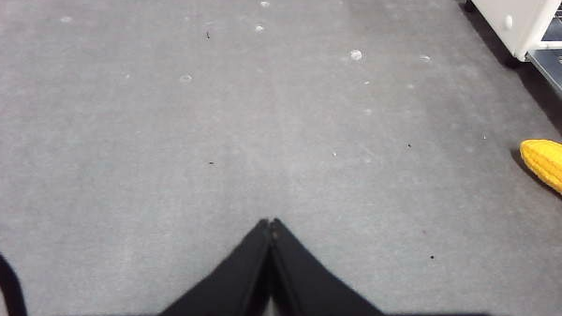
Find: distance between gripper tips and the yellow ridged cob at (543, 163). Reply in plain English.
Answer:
That's about 39.6 cm.
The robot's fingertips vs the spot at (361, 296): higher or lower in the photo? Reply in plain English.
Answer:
The robot's fingertips are higher in the photo.
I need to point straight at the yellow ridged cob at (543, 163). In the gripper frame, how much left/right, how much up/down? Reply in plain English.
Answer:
Move the gripper 26.6 cm right and 9.0 cm down.
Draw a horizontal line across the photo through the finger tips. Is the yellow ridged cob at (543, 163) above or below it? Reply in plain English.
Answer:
In the photo, the yellow ridged cob at (543, 163) is above the finger tips.
